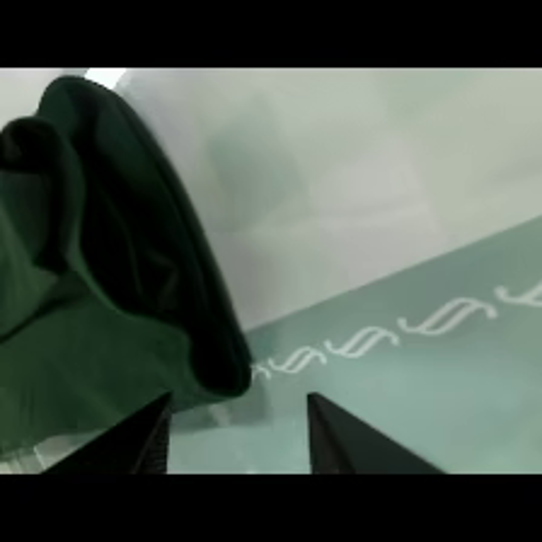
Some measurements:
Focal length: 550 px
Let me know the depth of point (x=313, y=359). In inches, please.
8.8 in
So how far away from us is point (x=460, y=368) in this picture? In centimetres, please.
17.7 cm
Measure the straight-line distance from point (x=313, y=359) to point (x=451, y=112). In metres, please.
0.106 m
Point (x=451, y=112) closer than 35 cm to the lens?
yes
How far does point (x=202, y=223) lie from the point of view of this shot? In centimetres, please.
25.2 cm
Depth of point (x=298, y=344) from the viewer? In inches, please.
9.0 in
